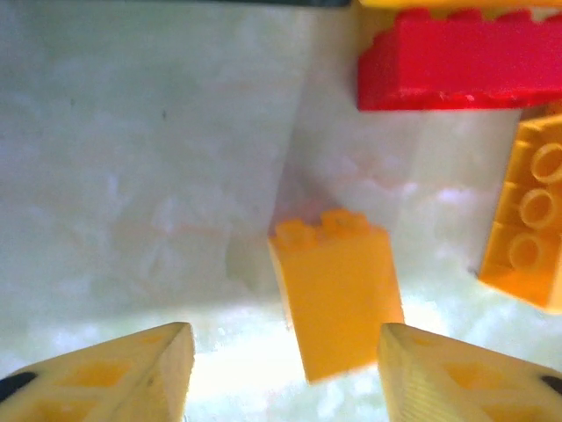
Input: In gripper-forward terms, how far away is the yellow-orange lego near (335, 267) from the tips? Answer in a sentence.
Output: The forward offset of the yellow-orange lego near (335, 267) from the gripper's fingertips along the gripper's pointing direction is 1.1 centimetres.
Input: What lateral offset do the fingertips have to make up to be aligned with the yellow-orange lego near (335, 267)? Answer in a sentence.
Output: Compared with the fingertips, the yellow-orange lego near (335, 267) sits off to the side by 1.4 centimetres to the right.
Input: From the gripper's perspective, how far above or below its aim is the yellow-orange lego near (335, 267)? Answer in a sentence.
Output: To line the gripper up with the yellow-orange lego near (335, 267) in its own frame, it must move 0.9 centimetres up.
